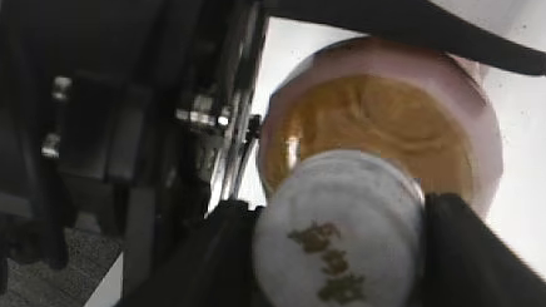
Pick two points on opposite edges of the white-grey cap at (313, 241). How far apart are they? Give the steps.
True span ≈ 2.8 cm
Edge pixels: (253, 236), (421, 250)
Apparent span = √((421 - 253)² + (250 - 236)²) = 169 px
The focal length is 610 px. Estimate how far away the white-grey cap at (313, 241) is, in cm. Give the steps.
Distance from the camera = focal length · true span / apparent span = 610 · 2.8 / 169 = 10.1 cm
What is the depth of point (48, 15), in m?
0.13
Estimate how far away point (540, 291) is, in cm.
8.4
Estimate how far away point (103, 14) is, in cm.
13.0
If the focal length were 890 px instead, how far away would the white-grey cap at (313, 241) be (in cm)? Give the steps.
Distance from the camera = focal length · true span / apparent span = 890 · 2.8 / 169 = 14.7 cm
